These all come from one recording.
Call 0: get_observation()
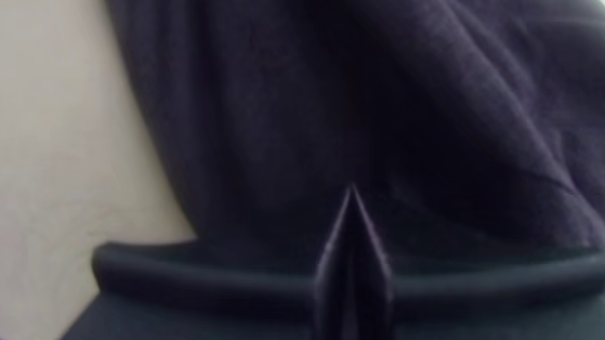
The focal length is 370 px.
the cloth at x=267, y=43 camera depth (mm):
129
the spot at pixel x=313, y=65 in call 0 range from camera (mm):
126
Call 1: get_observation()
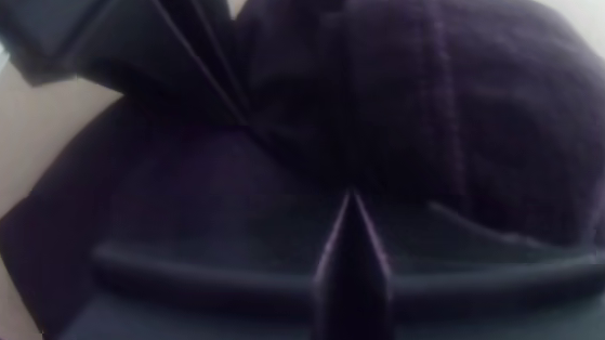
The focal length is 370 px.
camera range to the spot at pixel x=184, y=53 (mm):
113
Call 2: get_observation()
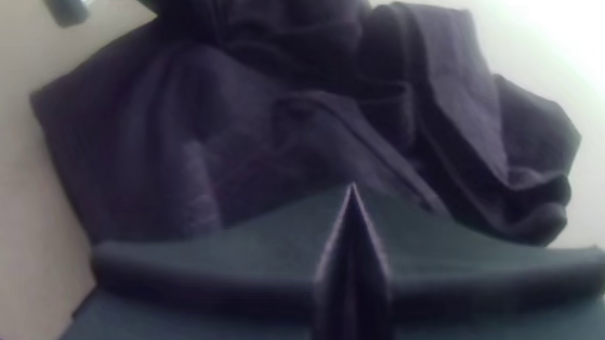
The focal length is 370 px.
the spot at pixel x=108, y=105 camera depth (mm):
192
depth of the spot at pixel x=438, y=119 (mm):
178
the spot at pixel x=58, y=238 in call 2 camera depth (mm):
179
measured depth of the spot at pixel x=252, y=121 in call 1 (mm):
132
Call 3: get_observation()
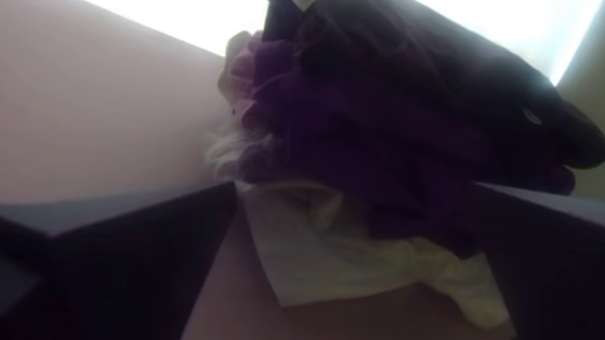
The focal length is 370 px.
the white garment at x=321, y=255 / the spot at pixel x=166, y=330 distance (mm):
186
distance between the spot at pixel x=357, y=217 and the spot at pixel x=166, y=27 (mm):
452
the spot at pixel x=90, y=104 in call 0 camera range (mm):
151
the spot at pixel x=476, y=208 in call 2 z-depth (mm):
172
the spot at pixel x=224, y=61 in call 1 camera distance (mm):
128
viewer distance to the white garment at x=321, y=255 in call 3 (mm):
260
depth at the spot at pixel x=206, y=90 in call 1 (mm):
125
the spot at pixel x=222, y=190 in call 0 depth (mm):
136
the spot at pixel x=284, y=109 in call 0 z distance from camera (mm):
128
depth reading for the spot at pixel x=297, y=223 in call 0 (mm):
73
